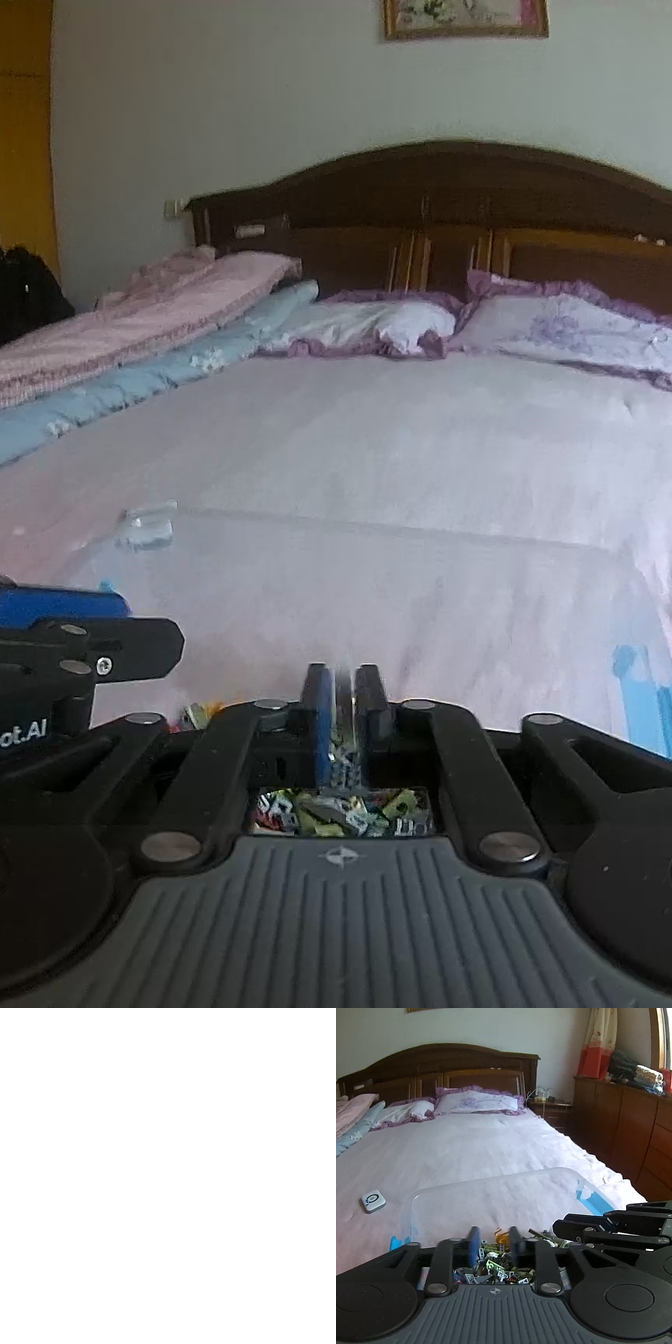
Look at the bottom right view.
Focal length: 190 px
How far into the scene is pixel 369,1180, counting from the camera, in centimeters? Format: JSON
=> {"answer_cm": 55.3}
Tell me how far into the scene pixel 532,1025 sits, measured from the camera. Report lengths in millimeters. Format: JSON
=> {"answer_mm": 1531}
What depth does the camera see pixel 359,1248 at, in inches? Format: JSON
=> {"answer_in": 12.0}
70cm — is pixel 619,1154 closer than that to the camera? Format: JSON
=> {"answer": false}
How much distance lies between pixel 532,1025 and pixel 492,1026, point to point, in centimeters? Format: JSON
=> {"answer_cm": 41.3}
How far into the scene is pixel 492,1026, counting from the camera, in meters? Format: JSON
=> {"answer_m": 1.480}
